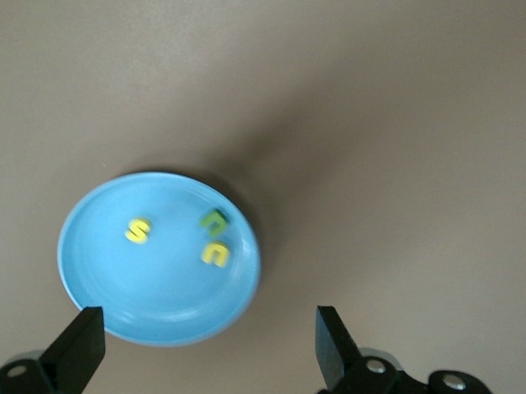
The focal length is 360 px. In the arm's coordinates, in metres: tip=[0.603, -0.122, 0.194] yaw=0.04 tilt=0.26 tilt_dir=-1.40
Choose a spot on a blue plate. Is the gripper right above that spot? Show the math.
Blue plate: at (111, 286)
Where the gripper would land: (215, 171)
Gap right in the image ≈ -0.114 m
Gap up in the image ≈ -0.121 m
Image right, in the arm's axes = (cos(yaw), sin(yaw)) = (cos(0.04), sin(0.04)) = (0.999, 0.040)
Image up, in the arm's axes = (-sin(yaw), cos(yaw)) = (-0.040, 0.999)
Move = gap right × image right + gap up × image up = -0.114 × (0.999, 0.040) + (-0.121) × (-0.040, 0.999) = (-0.109, -0.125) m
New position = tip + move = (0.603, -0.122) + (-0.109, -0.125) = (0.494, -0.247) m
Length of the move = √((-0.109)² + (-0.125)²) = 0.166 m
Lined up (within 0.02 m)? 0.166 ≥ 0.02, so no
